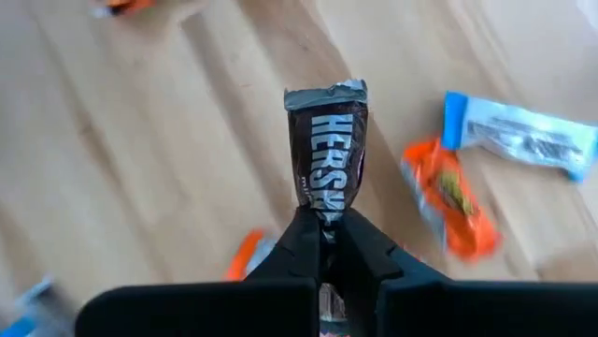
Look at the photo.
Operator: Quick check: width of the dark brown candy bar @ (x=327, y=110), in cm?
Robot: 2.3cm.
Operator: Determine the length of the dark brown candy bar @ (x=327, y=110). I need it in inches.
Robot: 1.6in.
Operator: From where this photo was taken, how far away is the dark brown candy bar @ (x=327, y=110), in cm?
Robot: 9.7cm.
